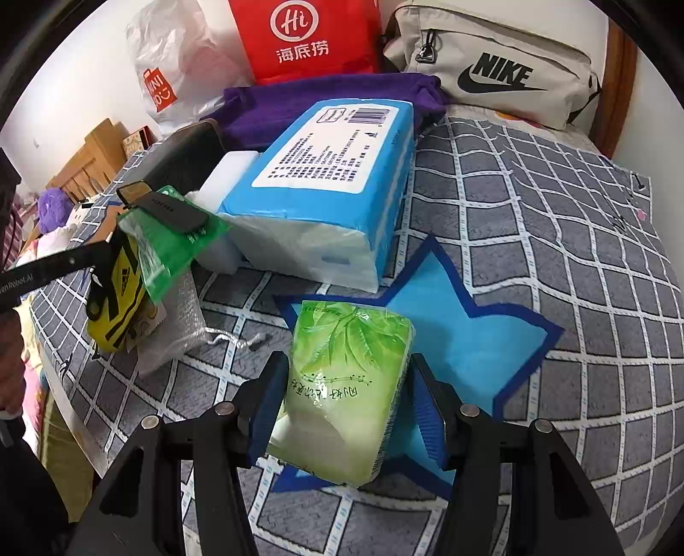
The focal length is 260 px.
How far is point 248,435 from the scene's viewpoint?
66 millimetres

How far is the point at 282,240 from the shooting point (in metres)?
0.131

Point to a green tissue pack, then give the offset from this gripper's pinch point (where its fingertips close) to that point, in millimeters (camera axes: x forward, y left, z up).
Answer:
[342, 385], offset (-30, 3, -1)

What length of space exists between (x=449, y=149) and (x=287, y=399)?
0.258m

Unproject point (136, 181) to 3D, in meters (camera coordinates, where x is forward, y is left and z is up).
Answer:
(0.176, 0.203, 0.105)

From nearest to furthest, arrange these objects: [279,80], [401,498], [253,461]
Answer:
[253,461] → [401,498] → [279,80]

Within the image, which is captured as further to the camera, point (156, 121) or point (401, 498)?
point (156, 121)

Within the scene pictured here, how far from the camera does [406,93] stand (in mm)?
285

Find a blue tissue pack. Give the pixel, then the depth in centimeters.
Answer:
(328, 180), 12.3 centimeters

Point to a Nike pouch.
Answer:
(500, 73)

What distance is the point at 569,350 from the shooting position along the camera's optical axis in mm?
109

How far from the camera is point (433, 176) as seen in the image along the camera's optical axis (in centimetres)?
20.1

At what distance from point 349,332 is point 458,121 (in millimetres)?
304

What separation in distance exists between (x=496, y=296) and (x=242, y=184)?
160 mm

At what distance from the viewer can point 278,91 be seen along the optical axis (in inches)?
13.98

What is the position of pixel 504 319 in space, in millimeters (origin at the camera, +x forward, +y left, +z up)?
(123, -84, -15)

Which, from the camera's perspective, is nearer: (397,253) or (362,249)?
(362,249)

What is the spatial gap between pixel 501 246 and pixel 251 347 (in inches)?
6.58

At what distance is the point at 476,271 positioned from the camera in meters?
0.147

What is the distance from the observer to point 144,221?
0.127 m
